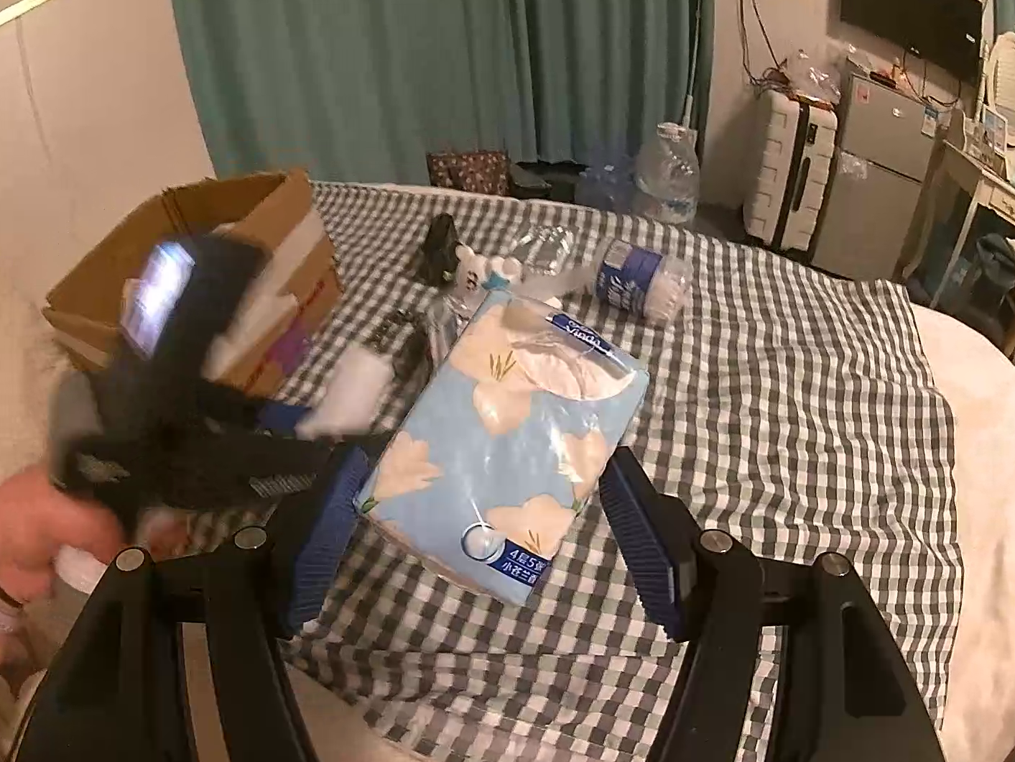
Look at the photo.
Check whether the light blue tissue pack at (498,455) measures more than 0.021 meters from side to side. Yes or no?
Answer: Yes.
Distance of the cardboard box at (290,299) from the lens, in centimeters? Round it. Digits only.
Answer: 36
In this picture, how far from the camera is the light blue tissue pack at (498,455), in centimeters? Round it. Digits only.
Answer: 11
